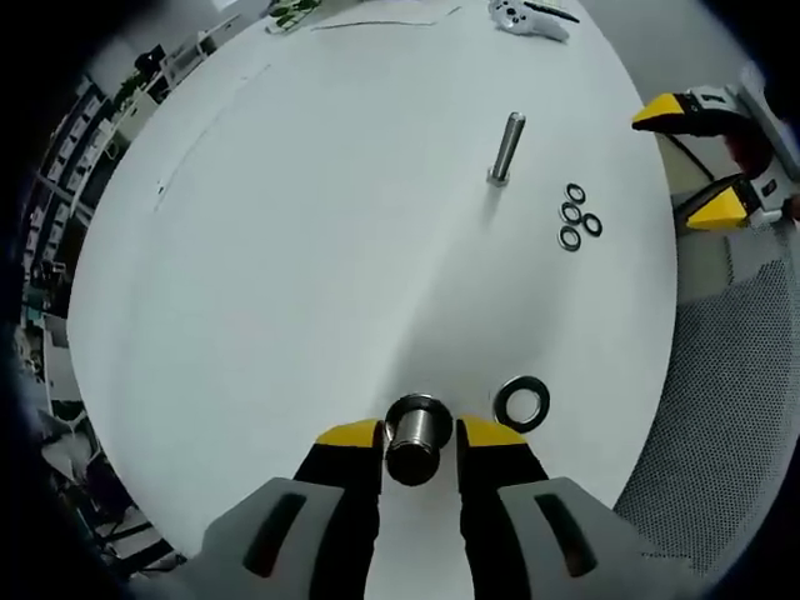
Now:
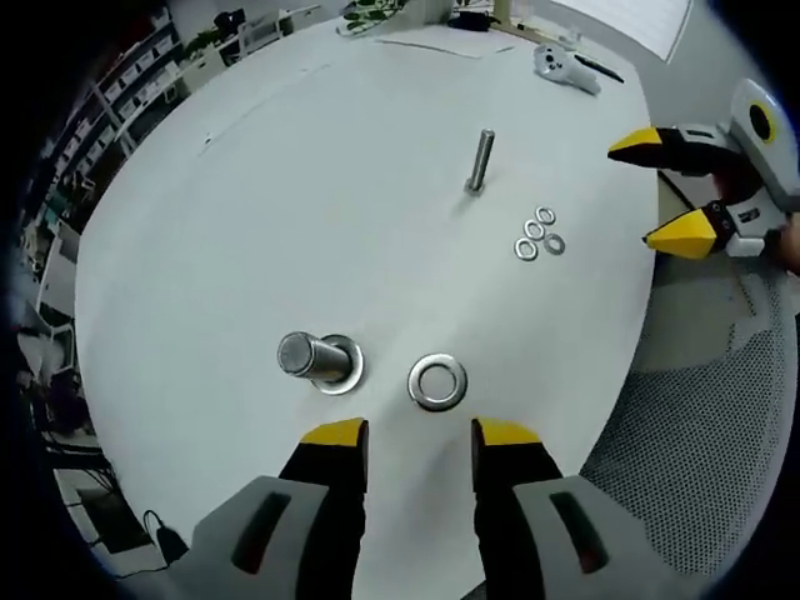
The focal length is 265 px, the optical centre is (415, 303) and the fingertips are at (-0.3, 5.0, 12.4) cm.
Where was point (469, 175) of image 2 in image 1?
[491, 164]
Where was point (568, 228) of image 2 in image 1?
[598, 203]
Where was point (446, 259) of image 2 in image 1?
[497, 269]
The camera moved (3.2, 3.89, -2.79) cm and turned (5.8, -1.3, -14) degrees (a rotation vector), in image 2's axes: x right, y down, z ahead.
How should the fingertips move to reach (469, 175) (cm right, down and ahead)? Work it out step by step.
Match in image 1: (491, 164)
Lens distortion: too large to triangulate
Depth ≈ 20.7 cm
Right of the camera ≈ 4.7 cm
Down from the camera ≈ -11.1 cm
From the fingertips = (right, down, depth) - fingertips = (4.7, -11.1, 20.7) - (-0.3, 5.0, 12.4) = (5.0, -16.1, 8.3) cm
Between the fingers? no
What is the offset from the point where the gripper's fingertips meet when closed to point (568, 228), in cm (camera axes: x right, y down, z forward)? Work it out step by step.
Match in image 1: (598, 203)
Lens distortion: too large to triangulate
Depth ≈ 19.1 cm
Right of the camera ≈ 12.9 cm
Down from the camera ≈ -6.4 cm
From the fingertips = (right, down, depth) - fingertips = (12.9, -6.4, 19.1) - (-0.3, 5.0, 12.4) = (13.2, -11.4, 6.7) cm
Between the fingers? no
